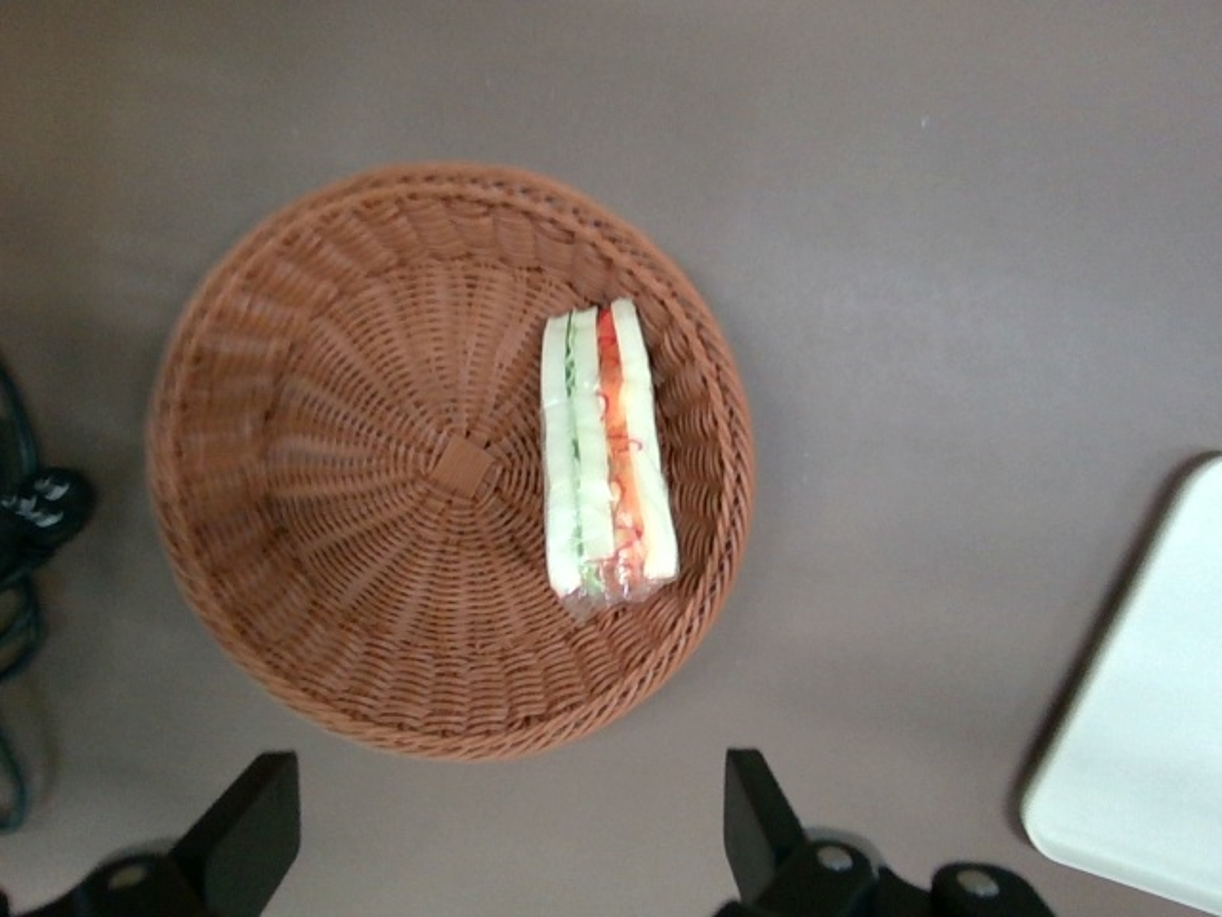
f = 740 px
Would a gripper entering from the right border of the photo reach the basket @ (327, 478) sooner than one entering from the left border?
no
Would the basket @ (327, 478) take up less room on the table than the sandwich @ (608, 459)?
no
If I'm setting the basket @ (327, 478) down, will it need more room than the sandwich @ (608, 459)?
yes
